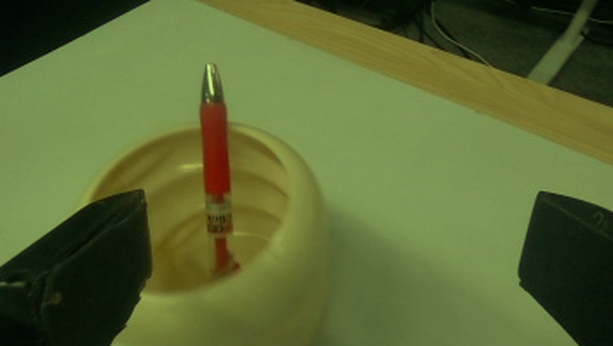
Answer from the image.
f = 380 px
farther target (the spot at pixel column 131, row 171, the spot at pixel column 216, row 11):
the spot at pixel column 216, row 11
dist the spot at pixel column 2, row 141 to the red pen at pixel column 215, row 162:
27.0 cm
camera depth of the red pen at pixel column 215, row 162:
15.9 cm
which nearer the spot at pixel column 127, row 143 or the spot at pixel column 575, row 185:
the spot at pixel column 575, row 185
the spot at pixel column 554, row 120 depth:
33.4 cm
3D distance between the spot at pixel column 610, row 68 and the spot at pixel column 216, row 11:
147.2 cm
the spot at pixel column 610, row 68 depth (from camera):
134.1 cm
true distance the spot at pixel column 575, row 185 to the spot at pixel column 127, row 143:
33.4 cm
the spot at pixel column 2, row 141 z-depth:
31.4 cm
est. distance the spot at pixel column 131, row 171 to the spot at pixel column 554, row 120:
34.0 cm
